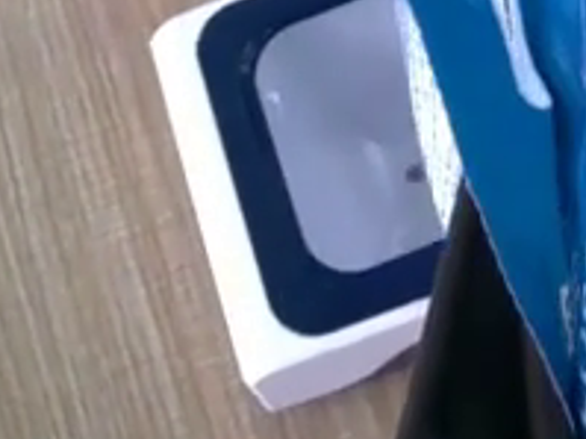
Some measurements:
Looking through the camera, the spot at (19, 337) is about 10 in away.
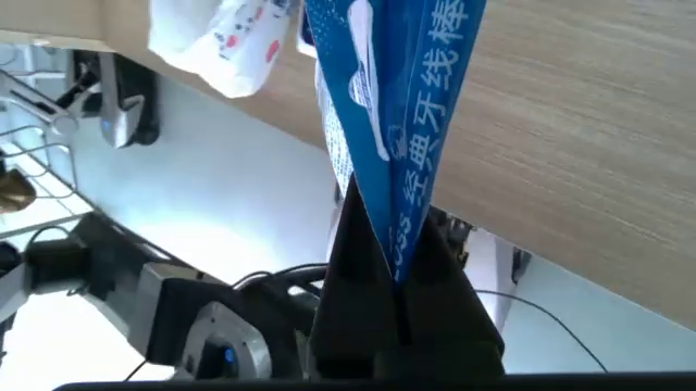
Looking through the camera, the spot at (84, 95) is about 69 in away.
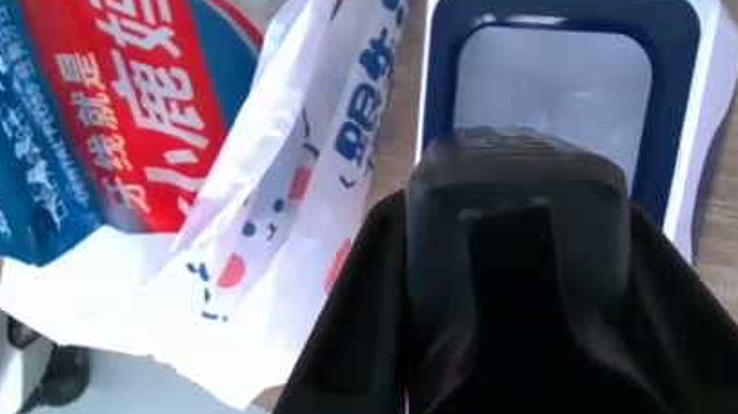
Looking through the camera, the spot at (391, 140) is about 11 in away.
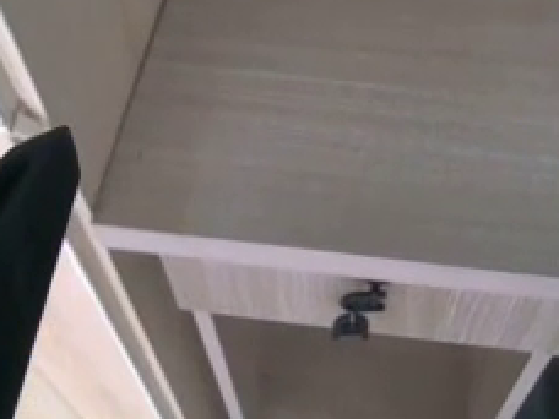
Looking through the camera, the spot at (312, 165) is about 19 in away.
